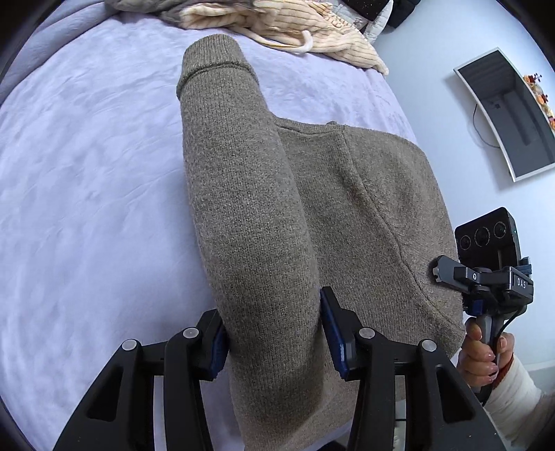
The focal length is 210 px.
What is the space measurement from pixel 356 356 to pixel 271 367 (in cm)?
3.8

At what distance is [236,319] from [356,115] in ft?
1.540

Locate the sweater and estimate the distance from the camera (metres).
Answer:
(263, 215), 0.085 metres

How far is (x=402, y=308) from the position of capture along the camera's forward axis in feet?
0.473

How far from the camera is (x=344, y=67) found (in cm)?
46.4

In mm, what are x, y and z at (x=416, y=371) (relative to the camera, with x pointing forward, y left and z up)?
(51, -48, -47)

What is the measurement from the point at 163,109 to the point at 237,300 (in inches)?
10.64

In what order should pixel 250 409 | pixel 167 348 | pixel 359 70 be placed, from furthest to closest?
1. pixel 359 70
2. pixel 250 409
3. pixel 167 348

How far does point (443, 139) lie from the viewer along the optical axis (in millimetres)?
652

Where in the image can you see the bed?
[86,180]

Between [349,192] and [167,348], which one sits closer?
[167,348]

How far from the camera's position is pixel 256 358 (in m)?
0.081

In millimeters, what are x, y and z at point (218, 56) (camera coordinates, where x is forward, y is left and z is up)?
(92, 36, 108)

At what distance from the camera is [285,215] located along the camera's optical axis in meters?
0.089

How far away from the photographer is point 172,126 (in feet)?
0.721

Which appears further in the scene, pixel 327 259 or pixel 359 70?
pixel 359 70

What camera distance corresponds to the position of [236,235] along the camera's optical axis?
0.082m

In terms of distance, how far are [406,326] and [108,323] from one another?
273mm

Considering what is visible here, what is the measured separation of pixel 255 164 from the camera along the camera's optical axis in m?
0.088
